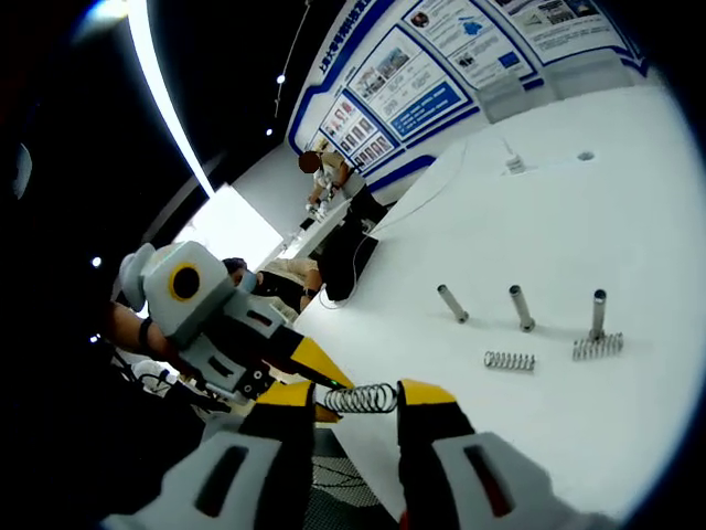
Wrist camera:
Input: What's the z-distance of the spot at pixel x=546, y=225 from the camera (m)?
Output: 0.241 m
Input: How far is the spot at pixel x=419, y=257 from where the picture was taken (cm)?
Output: 44.9 cm
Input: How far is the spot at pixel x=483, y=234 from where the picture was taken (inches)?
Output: 13.5 in
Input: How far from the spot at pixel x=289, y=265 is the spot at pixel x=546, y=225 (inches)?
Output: 46.6 in
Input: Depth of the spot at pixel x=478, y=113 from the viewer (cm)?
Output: 157.9 cm
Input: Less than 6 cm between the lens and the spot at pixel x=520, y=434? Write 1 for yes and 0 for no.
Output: 0
